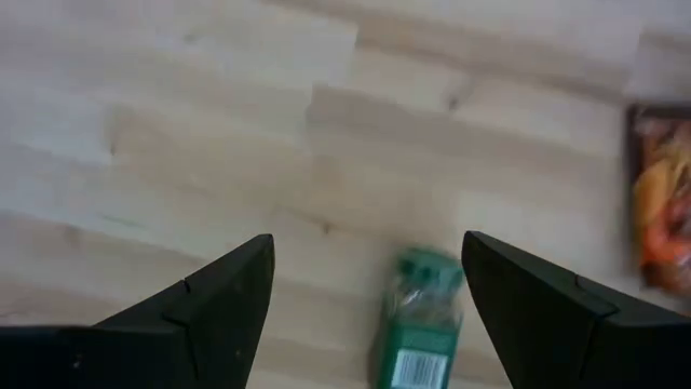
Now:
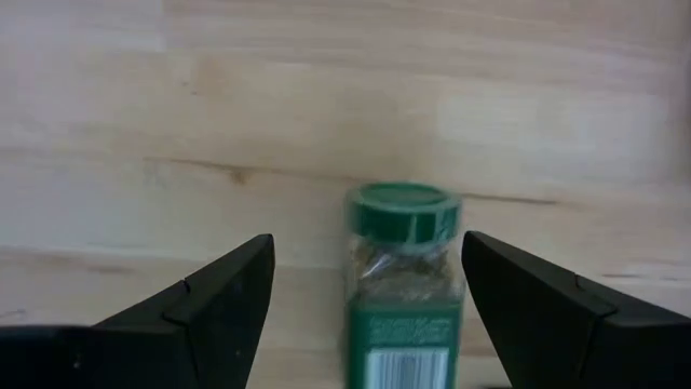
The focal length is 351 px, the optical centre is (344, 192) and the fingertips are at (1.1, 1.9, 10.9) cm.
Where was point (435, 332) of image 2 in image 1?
[441, 343]
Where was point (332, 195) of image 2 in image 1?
[384, 252]
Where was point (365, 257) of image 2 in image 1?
[405, 290]
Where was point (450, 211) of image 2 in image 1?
[458, 272]
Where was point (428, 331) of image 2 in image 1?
[437, 342]
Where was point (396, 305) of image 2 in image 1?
[420, 323]
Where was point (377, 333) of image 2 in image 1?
[406, 339]
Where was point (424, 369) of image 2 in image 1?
[430, 370]
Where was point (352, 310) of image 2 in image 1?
[391, 324]
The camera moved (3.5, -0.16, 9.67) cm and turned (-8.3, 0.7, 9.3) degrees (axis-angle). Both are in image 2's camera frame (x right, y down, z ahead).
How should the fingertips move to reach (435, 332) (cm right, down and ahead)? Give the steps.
Match in image 1: (441, 343)
Lens distortion: small
With the camera's turn undone = (441, 343) rotated by (8.3, -0.7, -9.3) degrees = (450, 270)
Parallax in y = 270 - 332 = -62 px
Pixels from centre = 270 - 192 = 78 px
Depth = (focal length * move down - pixels from centre * move ahead) / parallax = (351 * (-0.16) - 78 * 9.67) / (-62) = (-56.16 - 754.26) / (-62) = -810.42 / (-62) = 13.1 cm
Right of the camera = (x - centre x) * depth / focal length = (435 - 344) * 13.1 / 351 = 3.4 cm
Down from the camera = (y - centre y) * depth / focal length = (332 - 192) * 13.1 / 351 = 5.2 cm
From the fingertips = (right, down, depth) - fingertips = (3.4, 5.2, 13.1) - (1.1, 1.9, 10.9) = (2.3, 3.3, 2.2) cm
Would the fingertips close on that exact spot? no
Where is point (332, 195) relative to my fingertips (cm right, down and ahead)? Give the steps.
Match in image 1: (384, 252)
Lens distortion: small
With the camera's turn undone = (384, 252) rotated by (8.3, -0.7, -9.3) degrees = (384, 194)
Parallax in x = 384 - 332 = 52 px
Pixels from centre = 384 - 344 = 40 px
Depth = (focal length * move right - pixels from centre * move ahead) / parallax = (351 * 3.5 - 40 * 9.67) / 52 = (1228.5 - 386.8) / 52 = 841.7 / 52 = 16.2 cm
Right of the camera = (x - centre x) * depth / focal length = (332 - 344) * 16.2 / 351 = -0.6 cm
Down from the camera = (y - centre y) * depth / focal length = (195 - 192) * 16.2 / 351 = 0.1 cm
From the fingertips = (right, down, depth) - fingertips = (-0.6, 0.1, 16.2) - (1.1, 1.9, 10.9) = (-1.7, -1.8, 5.3) cm
Would the fingertips close on that exact spot? no
